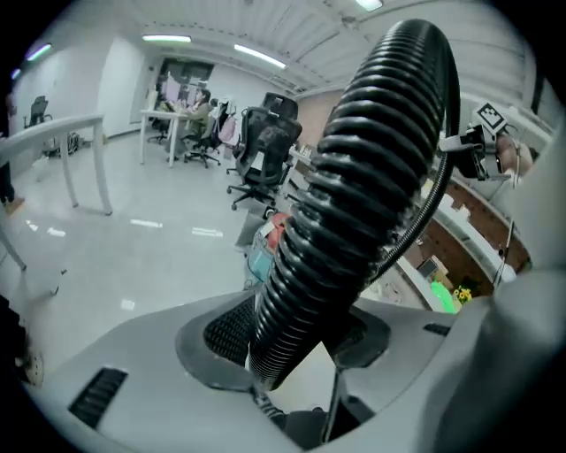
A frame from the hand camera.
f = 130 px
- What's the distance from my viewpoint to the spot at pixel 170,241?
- Close to 2.6 feet.
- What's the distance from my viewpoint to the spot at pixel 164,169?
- Depth: 4.8 feet.
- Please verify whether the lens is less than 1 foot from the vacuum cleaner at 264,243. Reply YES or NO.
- NO
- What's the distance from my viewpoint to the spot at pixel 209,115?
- Approximately 5.1 feet.
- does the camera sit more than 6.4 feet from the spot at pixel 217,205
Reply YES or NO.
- NO
